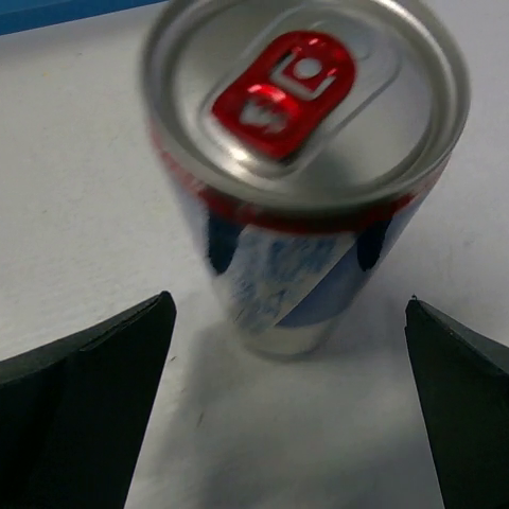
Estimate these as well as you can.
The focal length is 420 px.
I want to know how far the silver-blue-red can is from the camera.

Looking through the camera, the silver-blue-red can is about 7 cm away.

